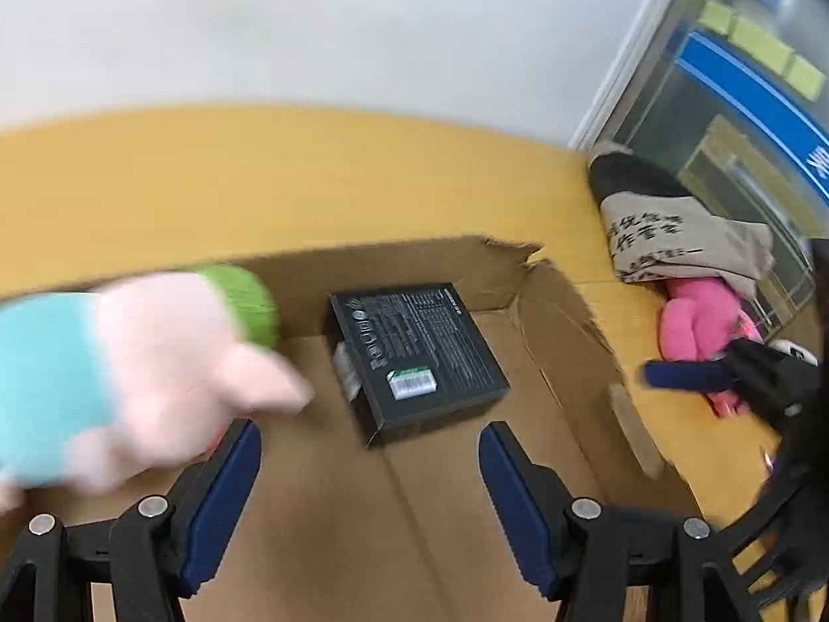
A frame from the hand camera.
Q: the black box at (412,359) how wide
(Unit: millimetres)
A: That'd be about 101 mm.
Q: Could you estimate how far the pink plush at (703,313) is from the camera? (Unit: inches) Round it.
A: I'd estimate 15 in.
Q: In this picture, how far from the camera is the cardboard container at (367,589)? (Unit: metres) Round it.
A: I'd estimate 0.20 m.
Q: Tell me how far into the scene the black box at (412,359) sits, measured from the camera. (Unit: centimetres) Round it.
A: That's 25 cm.
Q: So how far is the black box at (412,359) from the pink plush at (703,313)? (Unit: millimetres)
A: Close to 424 mm.
